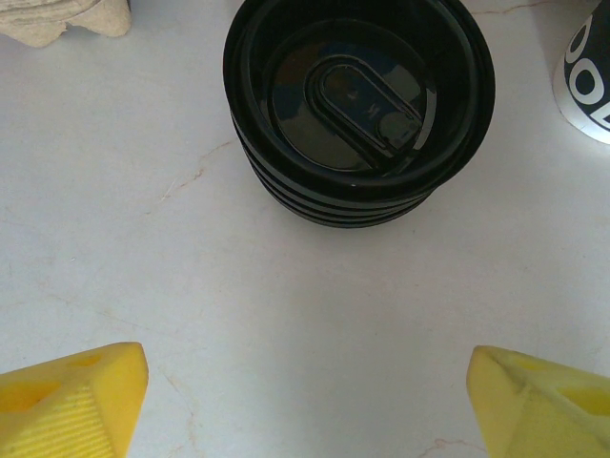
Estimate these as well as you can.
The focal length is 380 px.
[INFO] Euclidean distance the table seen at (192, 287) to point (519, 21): 8.4 inches.
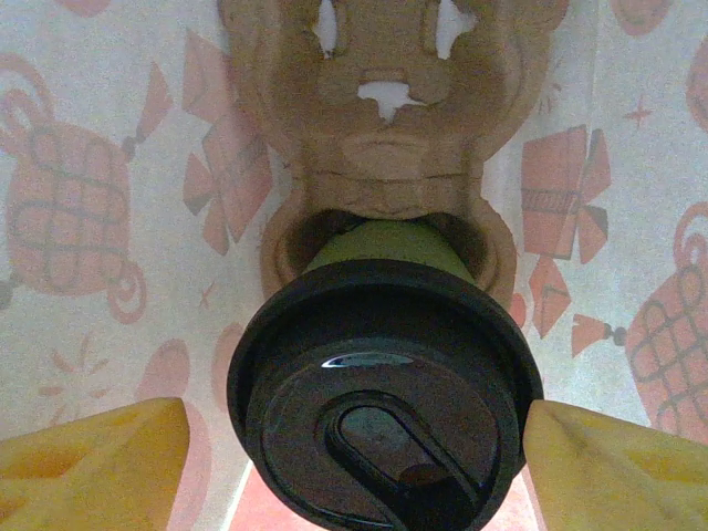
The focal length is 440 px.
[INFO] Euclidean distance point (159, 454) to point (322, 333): 1.5 inches.
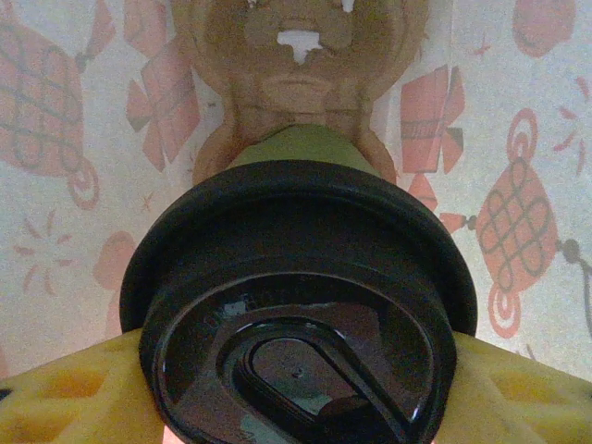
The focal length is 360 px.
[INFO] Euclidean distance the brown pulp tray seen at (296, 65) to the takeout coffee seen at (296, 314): 4.4 inches.
